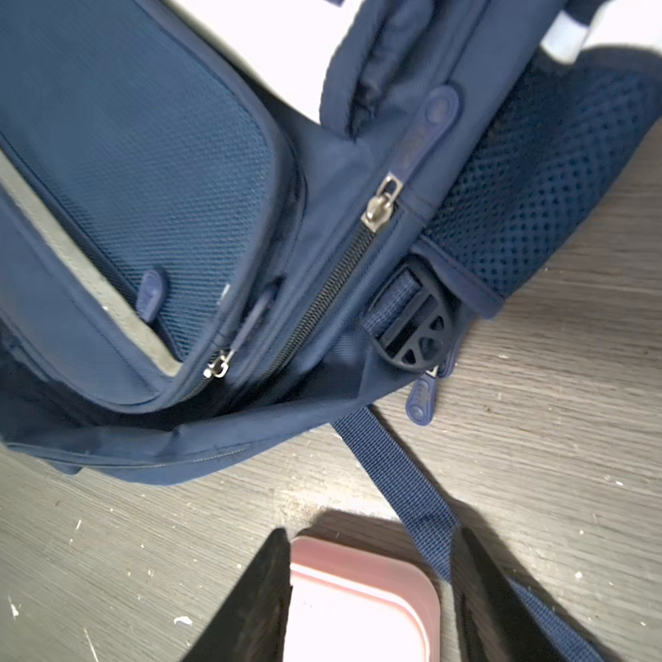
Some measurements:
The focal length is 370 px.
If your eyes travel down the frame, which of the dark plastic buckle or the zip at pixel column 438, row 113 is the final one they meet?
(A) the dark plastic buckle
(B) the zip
(A)
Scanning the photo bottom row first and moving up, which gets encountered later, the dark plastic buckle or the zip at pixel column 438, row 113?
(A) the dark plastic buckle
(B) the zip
(B)
